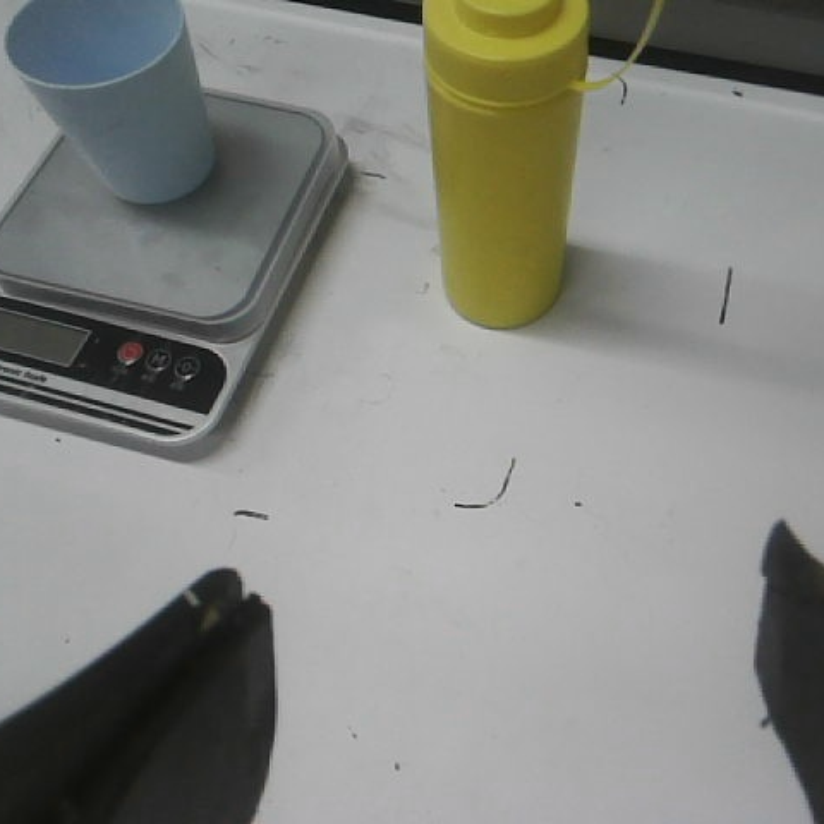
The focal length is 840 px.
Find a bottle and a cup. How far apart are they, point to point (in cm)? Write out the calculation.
Bottle: pixel (503, 59), depth ~ 29.3 cm
Cup: pixel (107, 64), depth ~ 39.8 cm
Offset in the image plane ~ 18.8 cm
Depth offset = 39.8 - 29.3 = 10.5 cm
Straight-line distance = sqrt(offset in the image plane**2 + depth offset**2) = sqrt(18.8**2 + 10.5**2) = 21.5 cm
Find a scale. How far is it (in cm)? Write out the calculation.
Position in the image: (114, 318)
Edge pixels: (12, 197), (273, 316)
Size in the image = sqrt((273 - 12)**2 + (316 - 197)**2) = 287 px
Real size ~ 14.8 cm
Depth = focal length * real size / size in the image = 840 * 14.8 / 287 = 43.3 cm
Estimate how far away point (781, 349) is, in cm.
43.2
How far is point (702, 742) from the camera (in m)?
0.337
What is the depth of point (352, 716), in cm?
34.1
